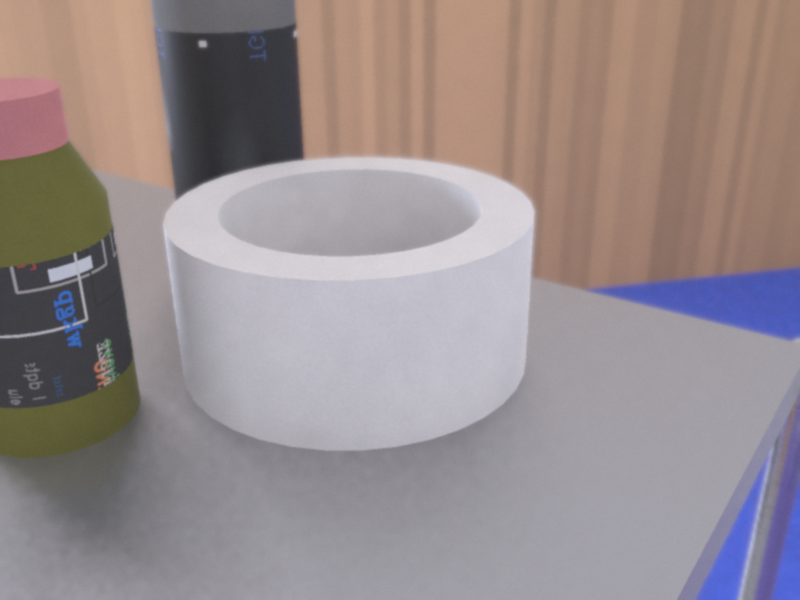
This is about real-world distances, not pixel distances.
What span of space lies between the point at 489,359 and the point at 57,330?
0.109 metres

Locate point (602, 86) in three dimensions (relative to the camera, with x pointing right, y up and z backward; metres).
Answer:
(0.852, 0.899, -3.582)

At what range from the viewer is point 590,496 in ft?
0.663

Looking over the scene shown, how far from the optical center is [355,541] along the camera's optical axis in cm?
18.8

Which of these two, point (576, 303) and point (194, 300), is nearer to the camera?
point (194, 300)

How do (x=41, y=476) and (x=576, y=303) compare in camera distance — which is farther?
(x=576, y=303)

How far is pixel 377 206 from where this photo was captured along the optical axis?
0.938 feet

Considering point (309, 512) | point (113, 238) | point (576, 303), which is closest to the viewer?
point (309, 512)

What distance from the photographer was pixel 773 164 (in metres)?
3.918

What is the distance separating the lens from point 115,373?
0.733 feet

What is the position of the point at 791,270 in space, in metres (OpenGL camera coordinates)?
(1.915, 0.144, -4.164)

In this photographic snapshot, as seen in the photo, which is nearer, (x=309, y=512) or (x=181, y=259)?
(x=309, y=512)

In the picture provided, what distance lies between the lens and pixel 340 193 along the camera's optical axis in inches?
11.19

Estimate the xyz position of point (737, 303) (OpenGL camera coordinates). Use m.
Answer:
(1.519, -0.016, -3.831)

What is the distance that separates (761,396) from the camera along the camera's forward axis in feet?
0.793

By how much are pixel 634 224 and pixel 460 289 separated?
3.849 m

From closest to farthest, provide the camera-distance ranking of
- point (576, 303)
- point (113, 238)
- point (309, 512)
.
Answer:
point (309, 512), point (113, 238), point (576, 303)

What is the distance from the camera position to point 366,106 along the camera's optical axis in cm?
340.5

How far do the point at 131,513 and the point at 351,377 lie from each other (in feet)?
0.198

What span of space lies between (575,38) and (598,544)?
3.534 meters

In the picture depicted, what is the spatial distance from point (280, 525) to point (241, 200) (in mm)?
109

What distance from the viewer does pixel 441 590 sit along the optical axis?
0.175 metres

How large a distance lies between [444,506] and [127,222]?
0.775ft
